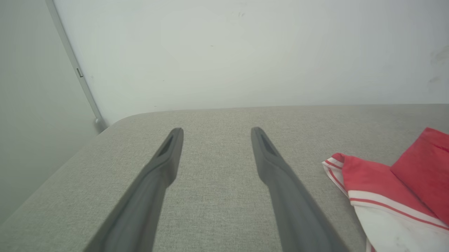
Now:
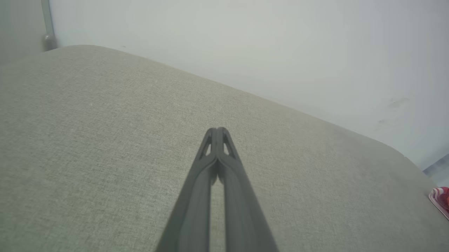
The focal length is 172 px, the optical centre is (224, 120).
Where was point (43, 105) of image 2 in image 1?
[110, 177]
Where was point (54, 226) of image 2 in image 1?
out of view
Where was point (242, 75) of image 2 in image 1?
[261, 91]
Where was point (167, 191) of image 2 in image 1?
[222, 223]
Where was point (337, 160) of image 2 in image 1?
[389, 143]
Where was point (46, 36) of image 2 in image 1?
[96, 120]
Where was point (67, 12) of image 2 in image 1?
[107, 96]
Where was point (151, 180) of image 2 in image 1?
[205, 217]
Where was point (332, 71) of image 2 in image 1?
[349, 53]
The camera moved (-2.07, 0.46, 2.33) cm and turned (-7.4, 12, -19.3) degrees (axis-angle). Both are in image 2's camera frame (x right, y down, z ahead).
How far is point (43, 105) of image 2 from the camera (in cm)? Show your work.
Match in image 1: (110, 177)
Lens distortion: too large to triangulate
Depth ≈ 22.2 cm
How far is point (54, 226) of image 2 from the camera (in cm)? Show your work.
Match in image 1: out of view, so can't triangulate
Depth ≈ 13.8 cm
